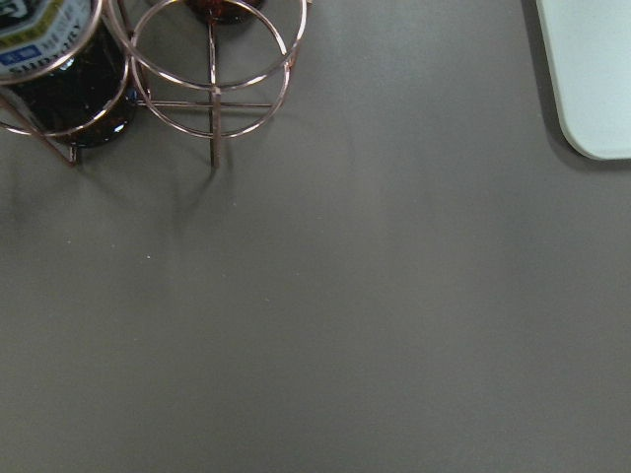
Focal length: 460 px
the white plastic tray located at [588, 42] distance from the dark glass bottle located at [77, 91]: 39 centimeters
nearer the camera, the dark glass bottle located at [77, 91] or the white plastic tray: The dark glass bottle
